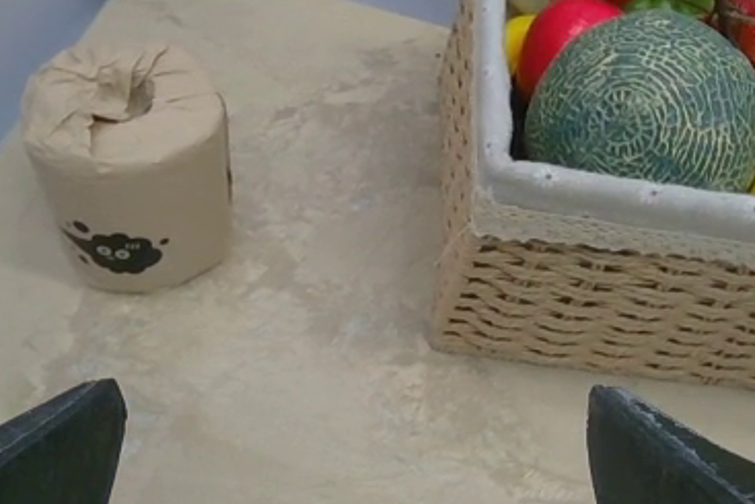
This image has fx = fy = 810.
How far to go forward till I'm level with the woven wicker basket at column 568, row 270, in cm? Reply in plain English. To be level with the woven wicker basket at column 568, row 270, the gripper must still advance 19.7 centimeters.
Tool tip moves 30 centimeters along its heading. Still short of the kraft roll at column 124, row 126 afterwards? No
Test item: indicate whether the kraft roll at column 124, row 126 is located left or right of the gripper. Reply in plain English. To reach the kraft roll at column 124, row 126, the hand has to go left.
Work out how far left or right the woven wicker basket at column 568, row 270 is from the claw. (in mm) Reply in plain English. To be in line with the woven wicker basket at column 568, row 270, the fingertips should slide 99 millimeters right.
